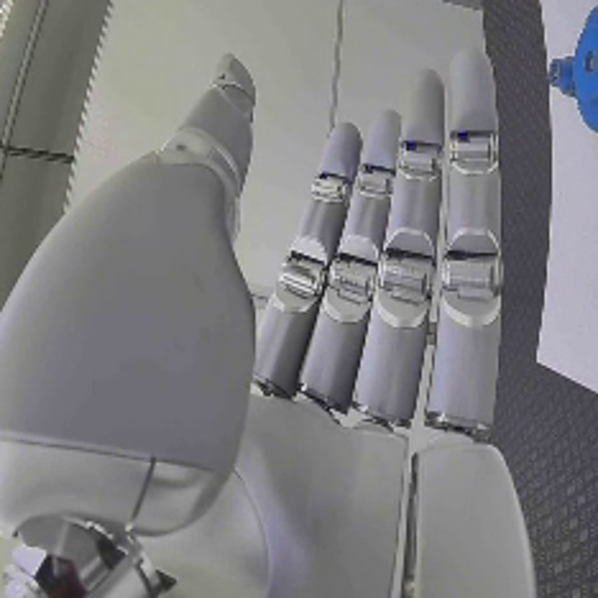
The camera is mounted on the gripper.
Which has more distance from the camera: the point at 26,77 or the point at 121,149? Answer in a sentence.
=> Ranking the point at 121,149 and the point at 26,77 by depth, the farther comes out as the point at 26,77.
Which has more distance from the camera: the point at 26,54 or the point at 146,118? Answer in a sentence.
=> Ranking the point at 146,118 and the point at 26,54 by depth, the farther comes out as the point at 26,54.
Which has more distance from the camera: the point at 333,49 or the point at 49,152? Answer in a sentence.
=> Ranking the point at 49,152 and the point at 333,49 by depth, the farther comes out as the point at 49,152.
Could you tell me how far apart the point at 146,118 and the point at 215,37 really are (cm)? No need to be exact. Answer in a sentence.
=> The direct distance between the point at 146,118 and the point at 215,37 works out to 32 cm.
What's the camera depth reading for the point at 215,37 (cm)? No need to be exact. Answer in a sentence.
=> The point at 215,37 is at a depth of 94 cm.
